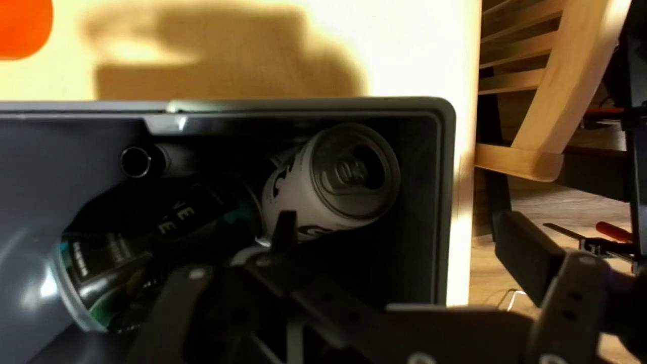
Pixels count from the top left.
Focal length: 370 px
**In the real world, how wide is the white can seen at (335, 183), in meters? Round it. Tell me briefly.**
The white can seen at (335, 183) has a width of 0.05 meters.

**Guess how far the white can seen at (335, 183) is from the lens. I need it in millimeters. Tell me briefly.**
The depth of the white can seen at (335, 183) is 191 millimeters.

